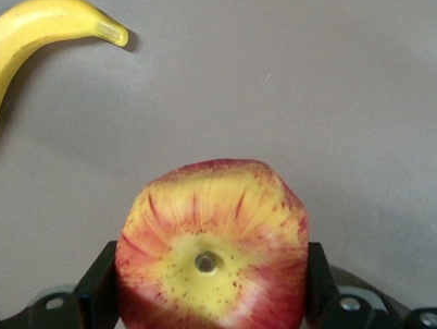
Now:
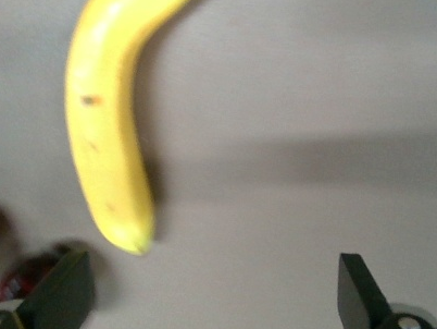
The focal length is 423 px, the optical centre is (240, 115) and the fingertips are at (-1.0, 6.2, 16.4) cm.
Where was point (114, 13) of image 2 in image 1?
[35, 17]
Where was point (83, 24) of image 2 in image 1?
[12, 11]
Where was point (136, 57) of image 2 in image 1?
[33, 49]
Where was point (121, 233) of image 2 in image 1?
out of view
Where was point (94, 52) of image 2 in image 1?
[7, 32]
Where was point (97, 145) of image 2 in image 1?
out of view
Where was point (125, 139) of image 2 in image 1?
out of view
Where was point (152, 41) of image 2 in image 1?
[50, 47]
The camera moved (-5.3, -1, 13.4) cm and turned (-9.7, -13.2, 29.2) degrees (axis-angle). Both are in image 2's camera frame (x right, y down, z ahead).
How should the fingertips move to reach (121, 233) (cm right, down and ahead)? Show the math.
Match in image 1: out of view, so can't triangulate
Depth ~ 25.7 cm
Right of the camera = (x - centre x) * depth / focal length = (121 - 240) * 25.7 / 423 = -7.2 cm
Down from the camera = (y - centre y) * depth / focal length = (233 - 115) * 25.7 / 423 = 7.2 cm
Offset = (right, down, depth) - fingertips = (-7.2, 7.2, 25.7) - (-1.0, 6.2, 16.4) = (-6.2, 1.0, 9.3) cm
Would the fingertips close on that exact spot? no
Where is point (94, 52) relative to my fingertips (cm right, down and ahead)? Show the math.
Match in image 1: (7, 32)
Lens distortion: small, but the shift is too small to rely on once the turn is undone
Depth ~ 22.9 cm
Right of the camera = (x - centre x) * depth / focal length = (94 - 240) * 22.9 / 423 = -7.9 cm
Down from the camera = (y - centre y) * depth / focal length = (52 - 115) * 22.9 / 423 = -3.4 cm
Offset = (right, down, depth) - fingertips = (-7.9, -3.4, 22.9) - (-1.0, 6.2, 16.4) = (-6.9, -9.6, 6.5) cm
Would the fingertips close on that exact spot? no
